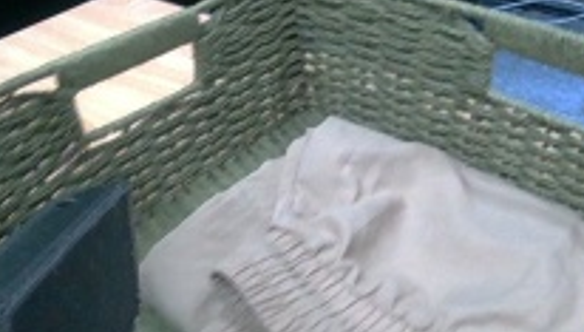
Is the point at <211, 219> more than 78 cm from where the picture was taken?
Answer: No.
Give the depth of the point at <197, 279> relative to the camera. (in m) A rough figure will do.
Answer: From where the picture was taken, the point at <197, 279> is about 0.29 m away.
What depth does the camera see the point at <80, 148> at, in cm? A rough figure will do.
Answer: The point at <80, 148> is at a depth of 34 cm.
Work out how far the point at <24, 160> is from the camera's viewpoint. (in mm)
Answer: In this image, the depth of the point at <24, 160> is roughly 313 mm.
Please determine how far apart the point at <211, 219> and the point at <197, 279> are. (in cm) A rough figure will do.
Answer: Between the point at <211, 219> and the point at <197, 279>, the distance is 3 cm.
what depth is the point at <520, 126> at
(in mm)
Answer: The distance between the lens and the point at <520, 126> is 337 mm.
